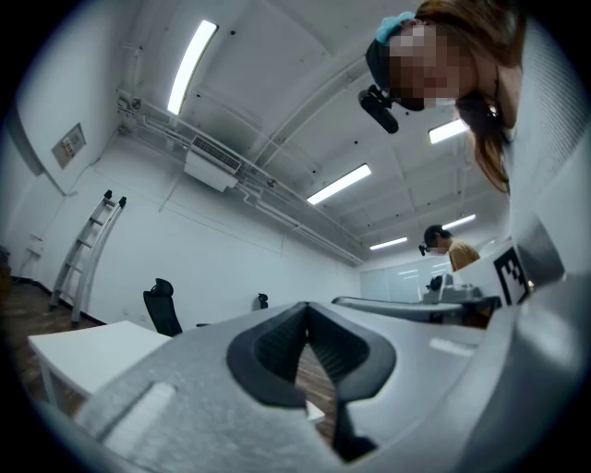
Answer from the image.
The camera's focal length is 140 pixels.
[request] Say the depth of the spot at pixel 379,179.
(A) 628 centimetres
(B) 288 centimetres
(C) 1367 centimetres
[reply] B
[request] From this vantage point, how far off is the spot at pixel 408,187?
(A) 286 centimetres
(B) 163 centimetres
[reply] A
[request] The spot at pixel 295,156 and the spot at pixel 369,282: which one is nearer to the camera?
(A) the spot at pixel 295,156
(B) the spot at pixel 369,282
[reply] A
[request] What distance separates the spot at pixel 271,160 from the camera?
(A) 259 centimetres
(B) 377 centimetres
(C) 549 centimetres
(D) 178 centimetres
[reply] A
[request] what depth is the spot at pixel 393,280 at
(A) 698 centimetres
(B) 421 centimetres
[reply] B
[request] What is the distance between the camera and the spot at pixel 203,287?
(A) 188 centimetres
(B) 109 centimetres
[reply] A
